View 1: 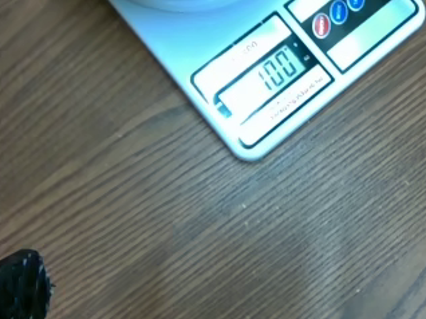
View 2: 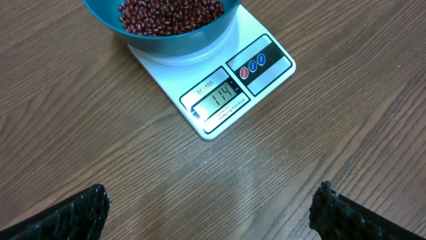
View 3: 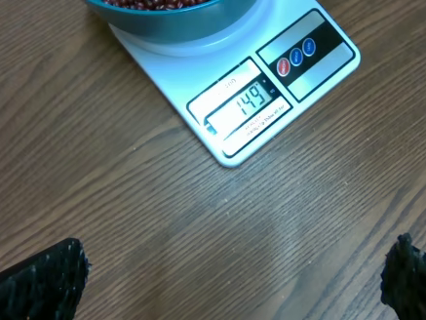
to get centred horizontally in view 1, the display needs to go left.
